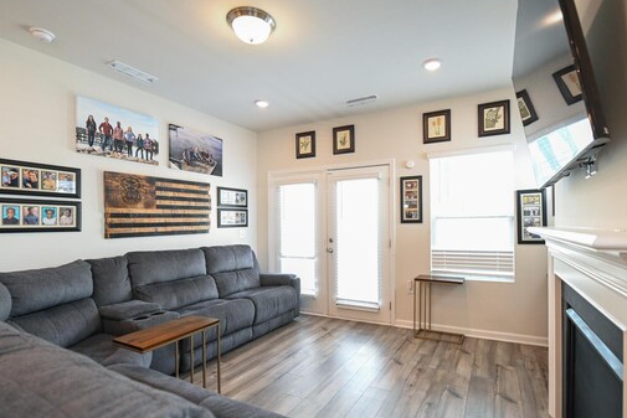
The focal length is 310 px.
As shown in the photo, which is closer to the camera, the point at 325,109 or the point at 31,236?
the point at 31,236

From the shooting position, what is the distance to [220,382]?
96.8 inches

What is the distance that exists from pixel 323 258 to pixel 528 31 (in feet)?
11.4

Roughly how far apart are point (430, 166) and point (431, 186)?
0.80ft

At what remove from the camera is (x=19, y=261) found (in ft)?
9.03

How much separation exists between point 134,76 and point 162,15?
1.15 metres

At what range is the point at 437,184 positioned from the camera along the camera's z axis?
12.5ft

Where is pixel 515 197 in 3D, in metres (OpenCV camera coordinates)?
(2.22, -0.11, 3.26)

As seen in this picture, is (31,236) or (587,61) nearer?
(587,61)

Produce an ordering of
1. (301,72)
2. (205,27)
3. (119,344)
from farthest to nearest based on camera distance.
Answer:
(301,72) → (205,27) → (119,344)

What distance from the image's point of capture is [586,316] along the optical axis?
1.28 meters

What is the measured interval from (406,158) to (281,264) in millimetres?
2432

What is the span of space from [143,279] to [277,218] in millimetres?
2168

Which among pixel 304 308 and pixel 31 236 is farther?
pixel 304 308

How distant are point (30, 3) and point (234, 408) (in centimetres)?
287

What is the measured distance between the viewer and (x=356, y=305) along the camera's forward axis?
4124mm

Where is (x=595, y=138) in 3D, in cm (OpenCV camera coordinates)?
(92, -23, 97)

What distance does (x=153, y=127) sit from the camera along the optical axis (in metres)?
3.80

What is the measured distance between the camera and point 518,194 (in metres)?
3.24

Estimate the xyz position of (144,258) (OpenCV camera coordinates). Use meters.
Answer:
(-1.67, 0.51, 3.27)

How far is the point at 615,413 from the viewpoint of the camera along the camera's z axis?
3.22 feet

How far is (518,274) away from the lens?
321 cm

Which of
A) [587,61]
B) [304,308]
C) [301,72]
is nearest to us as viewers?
[587,61]
